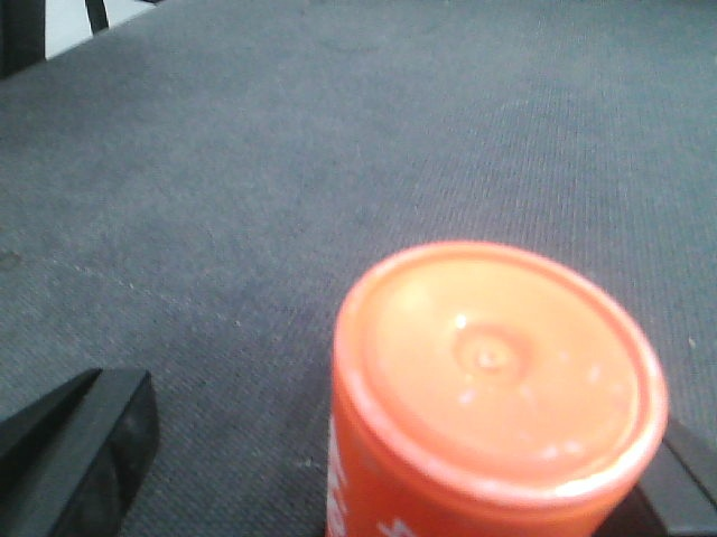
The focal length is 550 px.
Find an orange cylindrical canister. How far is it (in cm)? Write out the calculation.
Pixel: (499, 405)
Edges: (334, 389), (666, 389)
Size in pixels = 666 - 334 = 332 px
True size ≈ 4.2 cm
Distance from the camera = focal length · true size / size in pixels = 550 · 4.2 / 332 = 7.0 cm
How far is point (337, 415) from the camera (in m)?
0.076
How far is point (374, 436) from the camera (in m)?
0.065
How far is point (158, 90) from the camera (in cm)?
29.7
